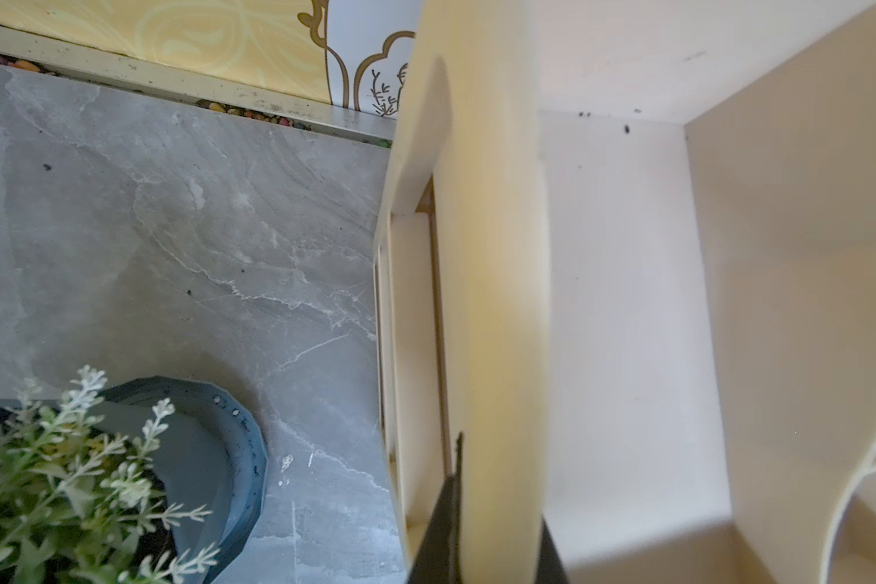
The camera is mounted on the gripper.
1. If something struck the potted plant near (x=56, y=516) on its right as seen in the photo, would the potted plant near (x=56, y=516) move toward the edge or the middle of the frame?
the edge
2. From the middle of the image, which direction, right or left, should a sideways sweep go so that it reaches the border having never met the potted plant near (x=56, y=516)?
right
3. A person stands in front of the camera, facing it. Which of their hands, right or left, is farther from the organizer near (x=632, y=284)?
right
